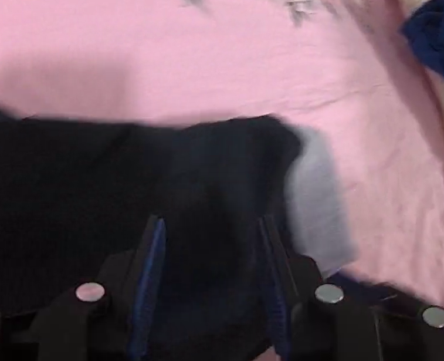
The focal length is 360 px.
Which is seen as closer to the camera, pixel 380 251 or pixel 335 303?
pixel 335 303

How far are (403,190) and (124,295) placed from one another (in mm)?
430

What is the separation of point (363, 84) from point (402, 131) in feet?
0.317

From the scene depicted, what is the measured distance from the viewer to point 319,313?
7.4 centimetres

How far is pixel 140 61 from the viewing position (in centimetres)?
26.0

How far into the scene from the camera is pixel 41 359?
0.055 meters

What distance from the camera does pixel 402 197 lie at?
416 mm

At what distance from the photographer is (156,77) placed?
0.265 meters

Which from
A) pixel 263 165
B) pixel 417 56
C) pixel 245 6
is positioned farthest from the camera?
pixel 417 56

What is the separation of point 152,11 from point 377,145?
0.311 metres

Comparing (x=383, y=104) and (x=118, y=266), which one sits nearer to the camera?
(x=118, y=266)

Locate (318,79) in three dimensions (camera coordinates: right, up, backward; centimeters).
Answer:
(11.0, 11.1, -38.4)

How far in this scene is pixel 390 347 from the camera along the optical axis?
0.216 ft

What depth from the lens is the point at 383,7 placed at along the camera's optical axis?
0.616 meters

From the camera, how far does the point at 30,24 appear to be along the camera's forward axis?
214mm

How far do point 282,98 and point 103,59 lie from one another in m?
0.174

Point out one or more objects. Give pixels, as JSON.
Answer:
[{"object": "dark navy pants", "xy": [92, 196]}]

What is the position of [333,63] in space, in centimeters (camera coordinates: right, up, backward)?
(13.8, 14.1, -41.5)
